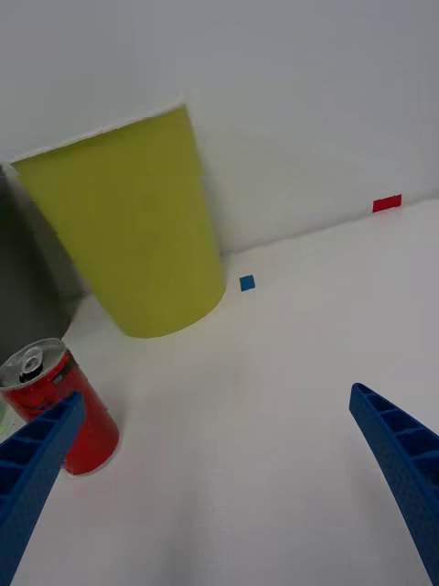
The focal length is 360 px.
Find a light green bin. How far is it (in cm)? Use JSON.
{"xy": [129, 238], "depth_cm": 36.3}
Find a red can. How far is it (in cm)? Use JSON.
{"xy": [92, 436], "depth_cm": 28.0}
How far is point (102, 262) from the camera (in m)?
0.382
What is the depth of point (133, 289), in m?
0.398
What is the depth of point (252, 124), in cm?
48.3
